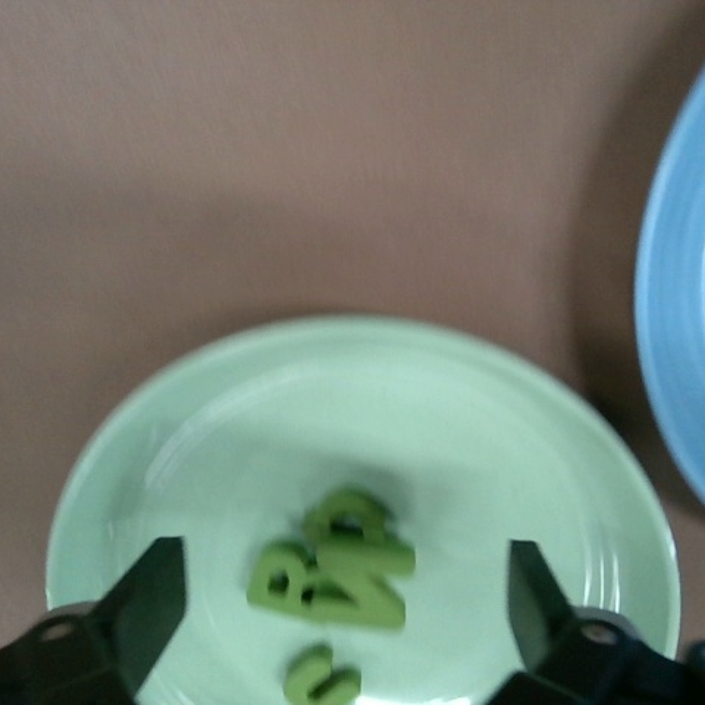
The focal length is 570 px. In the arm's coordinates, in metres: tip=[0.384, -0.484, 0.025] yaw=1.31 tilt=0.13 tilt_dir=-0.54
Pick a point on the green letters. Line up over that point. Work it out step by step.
Green letters: pixel (334, 567)
Where the gripper would land: (352, 539)
Error right in the image: about -0.006 m
Error up in the image: about -0.009 m
Image right, in the arm's axes = (cos(yaw), sin(yaw)) = (cos(1.31), sin(1.31)) = (0.258, 0.966)
Image up, in the arm's axes = (-sin(yaw), cos(yaw)) = (-0.966, 0.258)
Move = error right * image right + error up * image up = -0.006 * (0.258, 0.966) + (-0.009) * (-0.966, 0.258) = (0.007, -0.008) m
New position = tip + move = (0.384, -0.484) + (0.007, -0.008) = (0.391, -0.492) m
Distance to move = sqrt(0.007^2 + (-0.008)^2) = 0.011 m
Lined up before moving (within 0.02 m)? 0.011 < 0.02, so yes
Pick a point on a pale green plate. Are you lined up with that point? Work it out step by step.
Pale green plate: pixel (203, 439)
Where the gripper would land: (352, 539)
Error right in the image: about -0.049 m
Error up in the image: about 0.031 m
Image right, in the arm's axes = (cos(yaw), sin(yaw)) = (cos(1.31), sin(1.31)) = (0.258, 0.966)
Image up, in the arm's axes = (-sin(yaw), cos(yaw)) = (-0.966, 0.258)
Move = error right * image right + error up * image up = -0.049 * (0.258, 0.966) + 0.031 * (-0.966, 0.258) = (-0.043, -0.039) m
New position = tip + move = (0.384, -0.484) + (-0.043, -0.039) = (0.341, -0.523) m
Distance to move = sqrt((-0.043)^2 + (-0.039)^2) = 0.058 m
Lined up (within 0.02 m)? 0.058 >= 0.02, so no
